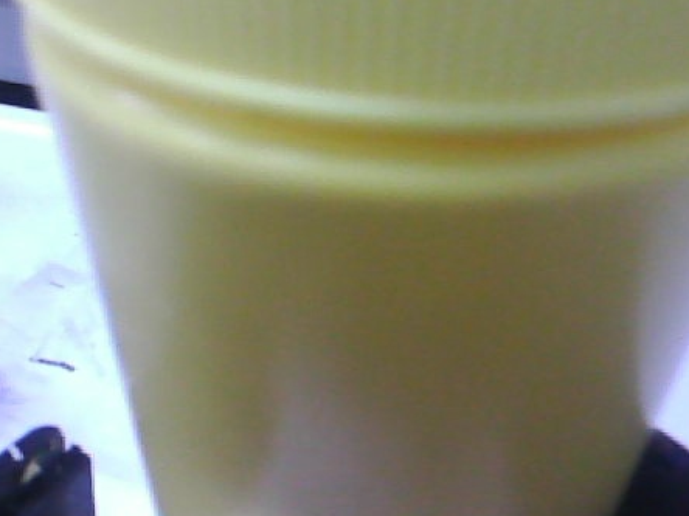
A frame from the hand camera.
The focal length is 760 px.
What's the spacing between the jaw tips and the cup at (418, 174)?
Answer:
roughly 2.2 inches
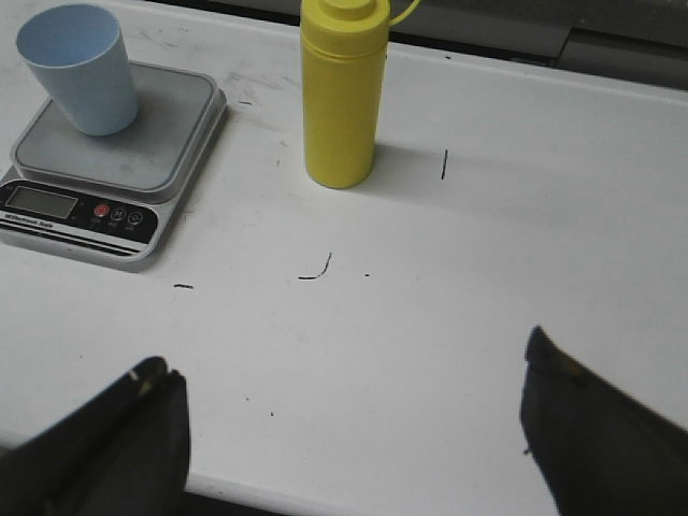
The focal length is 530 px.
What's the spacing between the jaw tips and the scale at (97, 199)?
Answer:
roughly 15.4 inches
